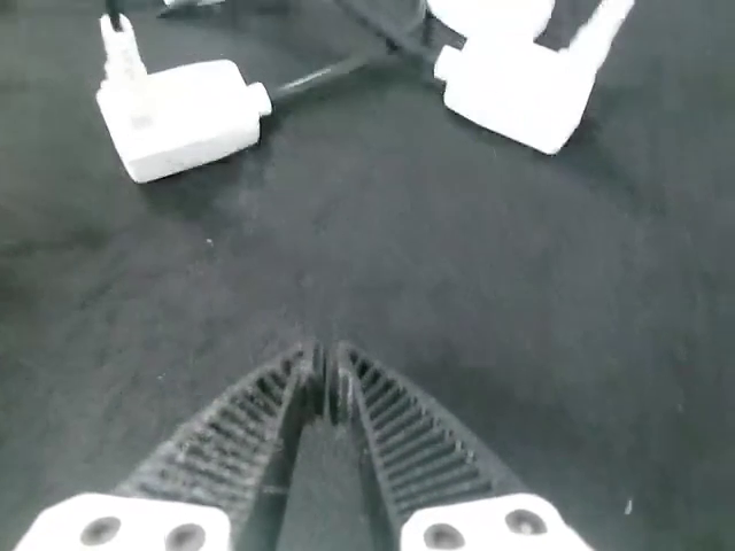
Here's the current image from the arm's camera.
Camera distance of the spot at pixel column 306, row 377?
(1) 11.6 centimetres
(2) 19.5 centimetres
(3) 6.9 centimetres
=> 1
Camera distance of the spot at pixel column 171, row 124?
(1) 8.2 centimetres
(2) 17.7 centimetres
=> 2
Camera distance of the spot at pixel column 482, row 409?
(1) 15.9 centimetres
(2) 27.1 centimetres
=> 1
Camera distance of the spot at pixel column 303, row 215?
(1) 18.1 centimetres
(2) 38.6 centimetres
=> 1
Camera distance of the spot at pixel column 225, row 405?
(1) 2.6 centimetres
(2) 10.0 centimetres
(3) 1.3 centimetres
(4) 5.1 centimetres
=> 2
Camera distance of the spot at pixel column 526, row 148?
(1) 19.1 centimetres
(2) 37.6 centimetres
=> 1
